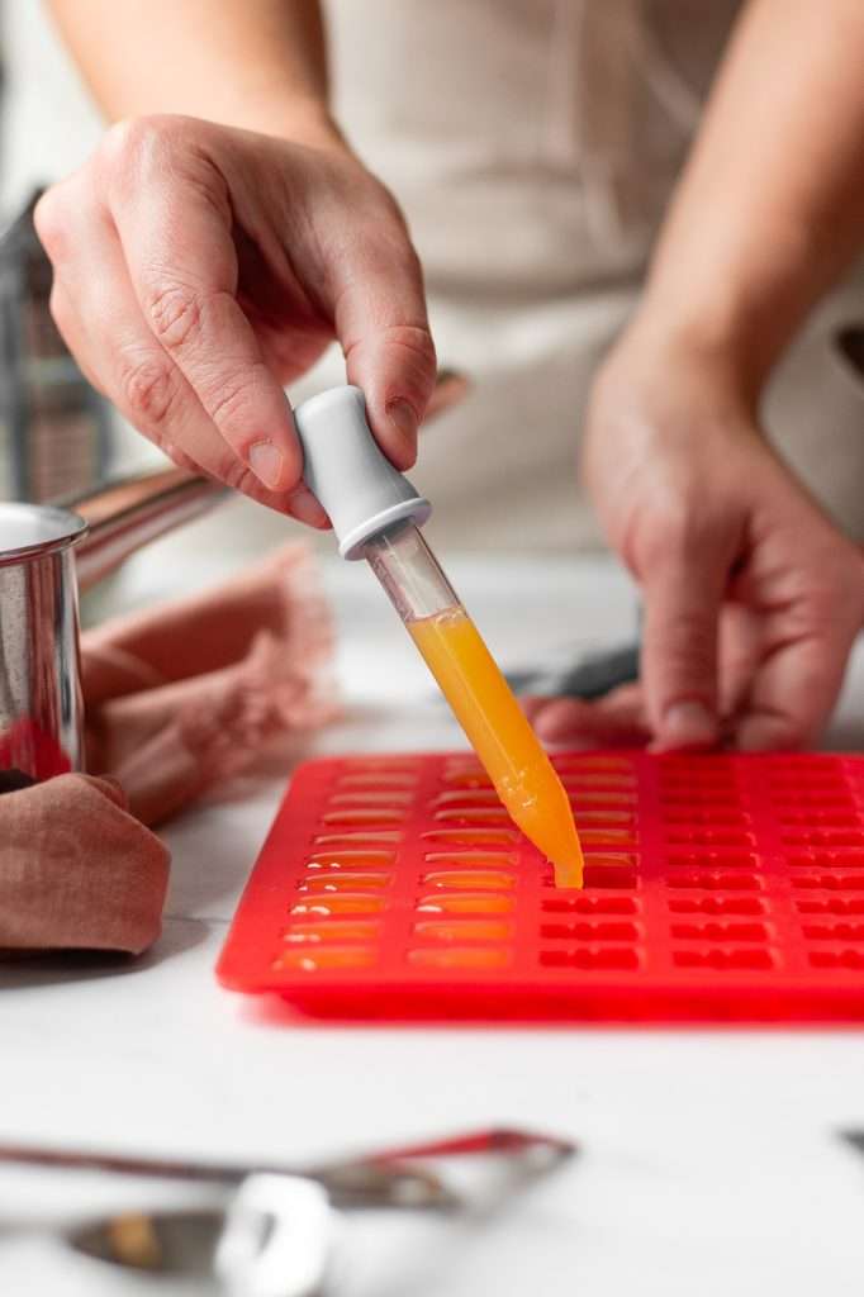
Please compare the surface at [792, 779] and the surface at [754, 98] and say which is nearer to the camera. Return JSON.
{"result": "surface at [792, 779]"}
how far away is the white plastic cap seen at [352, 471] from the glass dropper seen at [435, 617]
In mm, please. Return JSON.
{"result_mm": 36}
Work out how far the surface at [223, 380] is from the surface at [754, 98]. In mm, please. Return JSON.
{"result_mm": 272}
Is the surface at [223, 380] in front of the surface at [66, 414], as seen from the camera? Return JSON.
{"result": true}
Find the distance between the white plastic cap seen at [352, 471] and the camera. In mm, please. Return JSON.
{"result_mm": 457}
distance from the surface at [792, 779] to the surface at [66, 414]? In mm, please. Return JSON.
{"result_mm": 229}
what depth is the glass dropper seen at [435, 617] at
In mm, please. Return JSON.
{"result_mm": 473}
